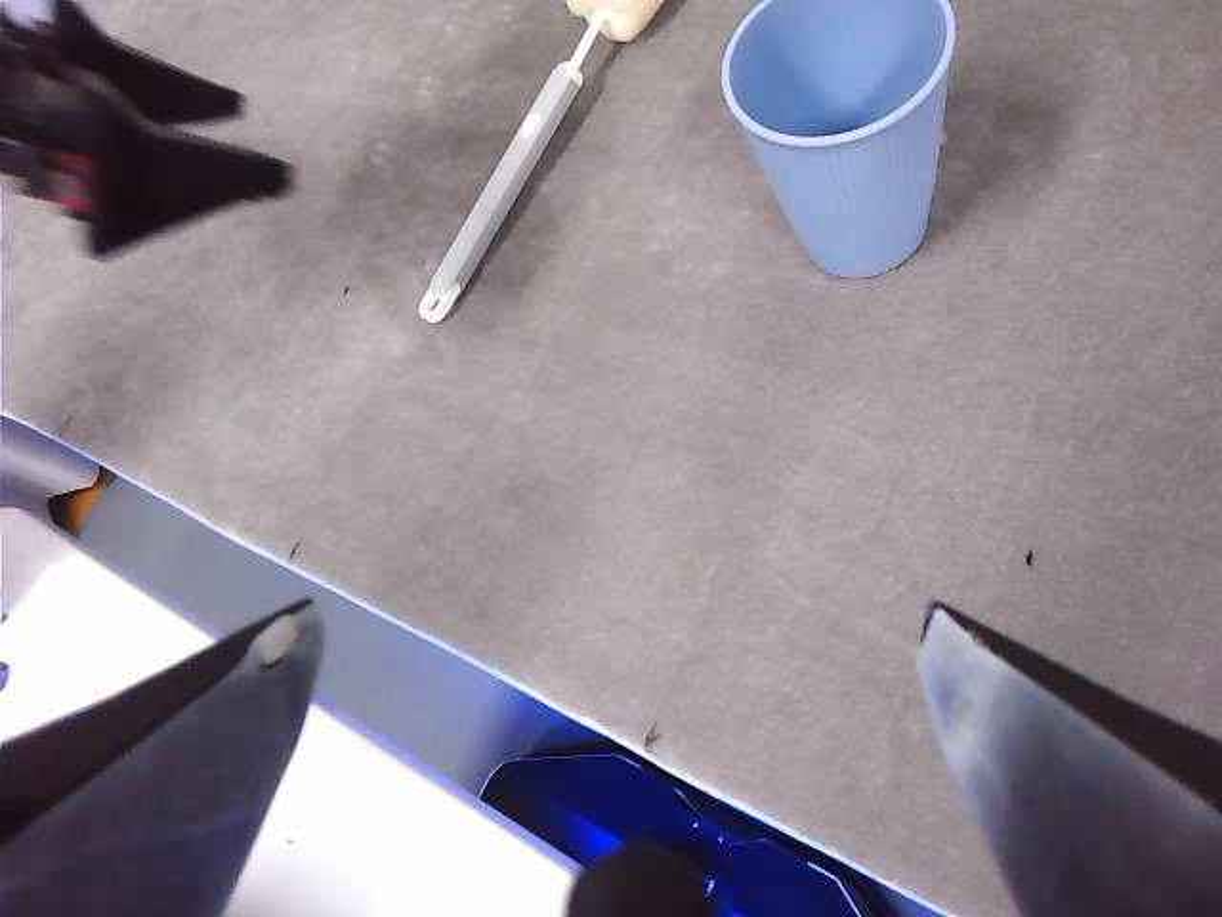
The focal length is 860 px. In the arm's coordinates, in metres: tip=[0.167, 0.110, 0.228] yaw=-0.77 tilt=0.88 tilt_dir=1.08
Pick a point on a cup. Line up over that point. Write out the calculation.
Cup: pixel (833, 85)
Spot straight below the gripper: (807, 780)
Gap right in the picture ≈ 0.044 m
Gap up in the picture ≈ 0.265 m
Picture right, in the arm's axes = (cos(yaw), sin(yaw)) = (cos(-0.77), sin(-0.77)) = (0.718, -0.696)
Picture up, in the arm's axes = (-sin(yaw), cos(yaw)) = (0.696, 0.718)
Move = gap right × picture right + gap up × picture up = 0.044 × (0.718, -0.696) + 0.265 × (0.696, 0.718) = (0.216, 0.160) m
New position = tip + move = (0.167, 0.110) + (0.216, 0.160) = (0.383, 0.270) m
Length of the move = √(0.216² + 0.160²) = 0.269 m
Lined up to begin with (within 0.02 m)? 0.269 ≥ 0.02, so no
